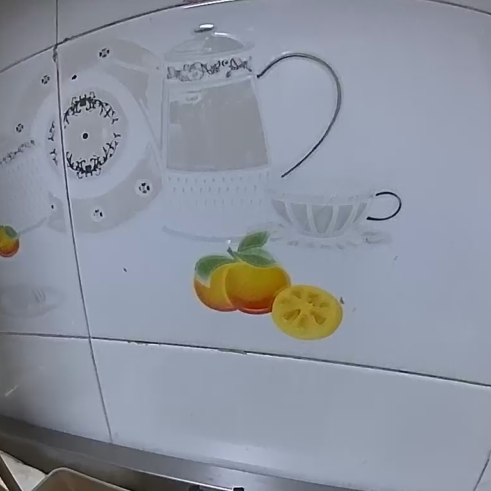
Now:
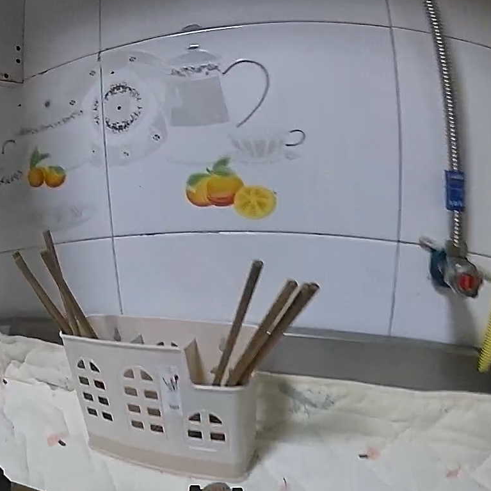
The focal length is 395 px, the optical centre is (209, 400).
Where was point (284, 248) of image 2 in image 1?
[348, 387]
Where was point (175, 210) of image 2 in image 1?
[180, 311]
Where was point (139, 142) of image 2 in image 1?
[118, 195]
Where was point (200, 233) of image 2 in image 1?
[216, 351]
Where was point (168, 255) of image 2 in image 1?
[169, 375]
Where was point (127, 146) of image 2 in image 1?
[100, 200]
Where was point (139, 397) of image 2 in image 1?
out of view
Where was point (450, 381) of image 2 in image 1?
out of view
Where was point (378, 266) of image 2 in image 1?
[477, 422]
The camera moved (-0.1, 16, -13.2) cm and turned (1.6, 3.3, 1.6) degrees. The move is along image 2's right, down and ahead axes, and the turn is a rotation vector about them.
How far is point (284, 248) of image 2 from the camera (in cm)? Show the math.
In image 1: (348, 387)
Lens distortion: too large to triangulate
Depth by eye ~ 39.9 cm
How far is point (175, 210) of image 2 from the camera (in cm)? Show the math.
In image 1: (180, 311)
Lens distortion: too large to triangulate
Depth by eye ~ 40.9 cm
